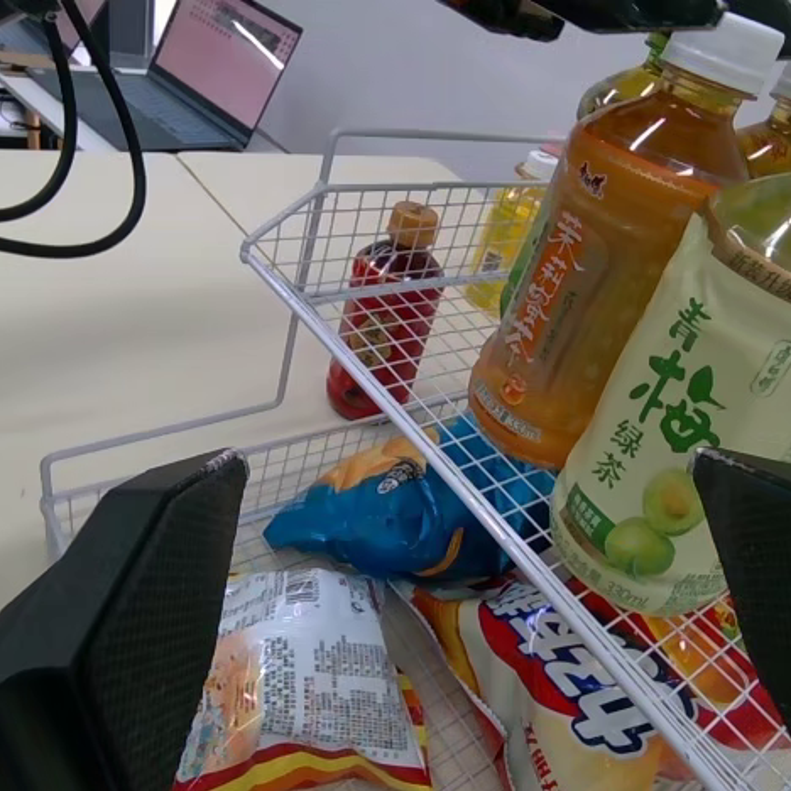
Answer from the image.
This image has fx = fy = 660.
How broad is the gold cap at <413, 220>? (Unit: centimetres) Return JSON. -> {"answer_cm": 2.9}
Report the depth value at the dark red bottle. (Unit: centimetres) Return JSON. -> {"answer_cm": 39.7}
From the camera's point of view, is the white cap at <736, 54> or the gold cap at <413, 220> farther away? Return JSON. -> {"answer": "gold cap"}
